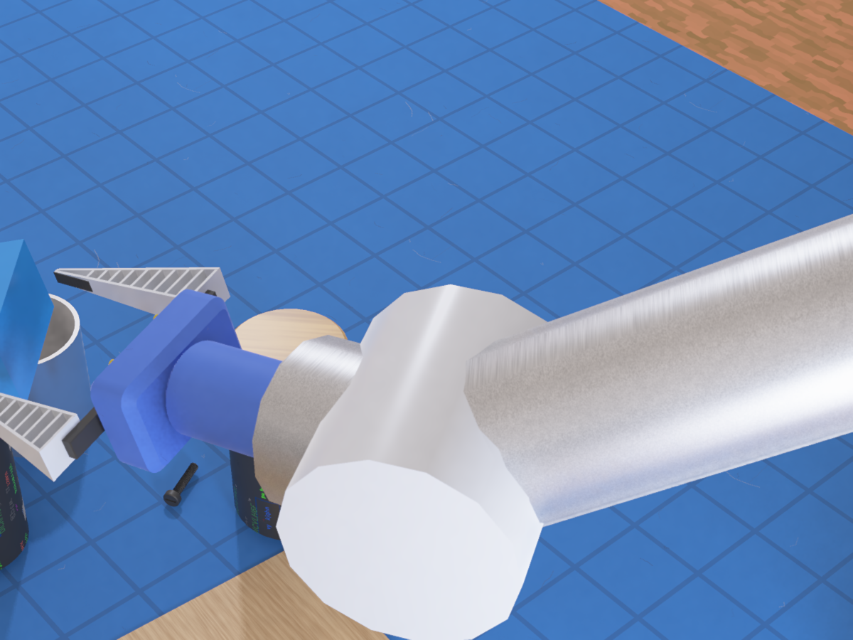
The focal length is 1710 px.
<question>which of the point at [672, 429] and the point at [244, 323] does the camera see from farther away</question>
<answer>The point at [244, 323]</answer>
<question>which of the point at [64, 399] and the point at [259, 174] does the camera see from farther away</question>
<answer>The point at [259, 174]</answer>
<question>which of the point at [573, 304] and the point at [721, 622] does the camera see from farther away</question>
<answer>The point at [573, 304]</answer>
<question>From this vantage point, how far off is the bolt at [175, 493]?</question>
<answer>110.0 cm</answer>
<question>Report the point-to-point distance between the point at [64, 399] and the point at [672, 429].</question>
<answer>56.8 cm</answer>
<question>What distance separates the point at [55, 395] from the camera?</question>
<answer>111.5 cm</answer>
